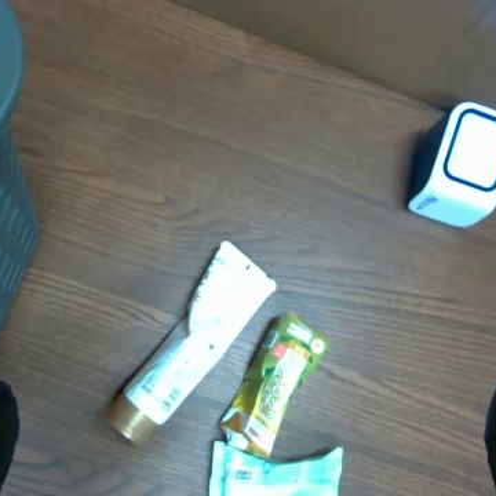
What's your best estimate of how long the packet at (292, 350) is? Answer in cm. 13.6 centimeters
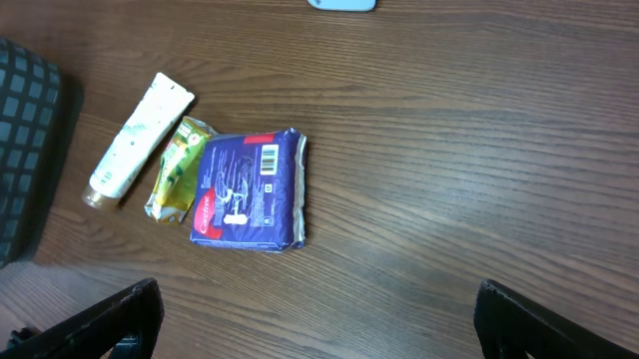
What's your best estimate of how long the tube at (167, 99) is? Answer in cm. 20.8 centimeters
